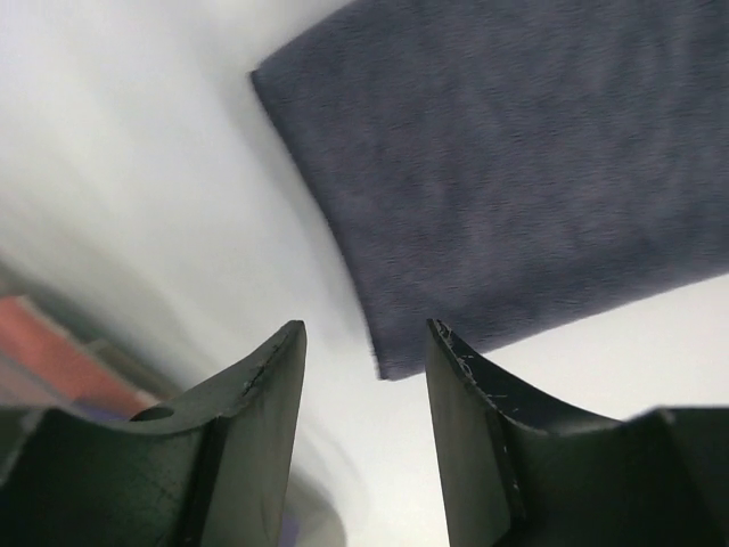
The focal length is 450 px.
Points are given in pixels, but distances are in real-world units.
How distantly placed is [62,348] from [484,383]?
0.232m

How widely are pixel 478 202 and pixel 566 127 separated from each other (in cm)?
5.0

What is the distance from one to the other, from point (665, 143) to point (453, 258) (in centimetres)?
10.6

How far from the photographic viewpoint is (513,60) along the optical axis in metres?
0.191

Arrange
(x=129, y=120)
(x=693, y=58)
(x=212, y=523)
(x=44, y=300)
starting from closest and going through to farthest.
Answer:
(x=212, y=523)
(x=693, y=58)
(x=129, y=120)
(x=44, y=300)

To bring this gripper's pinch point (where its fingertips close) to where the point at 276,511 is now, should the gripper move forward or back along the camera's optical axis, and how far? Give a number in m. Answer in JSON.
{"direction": "back", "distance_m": 0.044}

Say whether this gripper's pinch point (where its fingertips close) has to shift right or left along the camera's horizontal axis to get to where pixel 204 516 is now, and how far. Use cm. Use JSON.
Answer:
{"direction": "left", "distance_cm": 2.2}

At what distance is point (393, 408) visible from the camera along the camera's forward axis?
0.264 m

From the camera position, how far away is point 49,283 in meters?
0.256

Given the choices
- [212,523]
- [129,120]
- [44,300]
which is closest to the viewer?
[212,523]

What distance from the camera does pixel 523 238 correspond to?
21.7 centimetres

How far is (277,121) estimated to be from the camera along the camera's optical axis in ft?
0.680

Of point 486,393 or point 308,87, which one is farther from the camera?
point 308,87

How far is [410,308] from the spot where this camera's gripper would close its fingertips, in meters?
0.081

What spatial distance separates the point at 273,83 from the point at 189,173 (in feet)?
0.210

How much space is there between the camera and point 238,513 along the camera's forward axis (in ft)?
0.247

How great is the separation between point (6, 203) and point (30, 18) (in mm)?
96

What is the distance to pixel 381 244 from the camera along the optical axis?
8.86 inches

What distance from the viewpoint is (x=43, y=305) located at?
26.0 centimetres

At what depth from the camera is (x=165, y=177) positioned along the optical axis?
0.227 meters

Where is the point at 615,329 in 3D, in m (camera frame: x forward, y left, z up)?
(0.234, -0.131, -0.028)

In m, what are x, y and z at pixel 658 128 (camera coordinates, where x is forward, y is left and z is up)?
(0.195, -0.128, 0.066)

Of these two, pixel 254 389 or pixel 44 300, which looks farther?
pixel 44 300

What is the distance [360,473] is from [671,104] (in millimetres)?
260

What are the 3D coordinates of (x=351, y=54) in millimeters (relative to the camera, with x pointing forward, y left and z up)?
(196, 8, 99)

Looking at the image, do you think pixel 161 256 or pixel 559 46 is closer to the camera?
pixel 559 46

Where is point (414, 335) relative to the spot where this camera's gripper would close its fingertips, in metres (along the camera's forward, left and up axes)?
(0.072, -0.025, -0.011)
